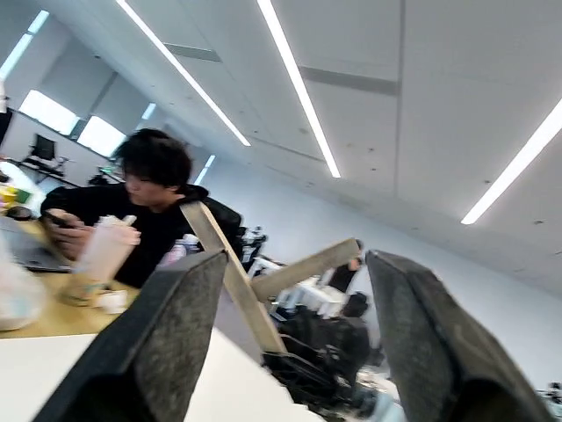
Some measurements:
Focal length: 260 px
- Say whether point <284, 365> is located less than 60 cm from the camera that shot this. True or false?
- true
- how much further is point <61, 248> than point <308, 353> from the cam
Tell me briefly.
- With point <308, 353> set to zero depth, point <61, 248> sits at 46.0 cm.
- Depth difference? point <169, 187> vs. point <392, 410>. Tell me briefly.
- Depth-wise, point <169, 187> exceeds point <392, 410> by 64.4 cm.
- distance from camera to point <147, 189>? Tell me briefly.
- The estimated depth of point <147, 189> from the camera is 90.0 cm.
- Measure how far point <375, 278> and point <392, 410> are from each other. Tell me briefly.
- The vector from point <375, 278> to point <392, 410> has a length of 27.7 cm.
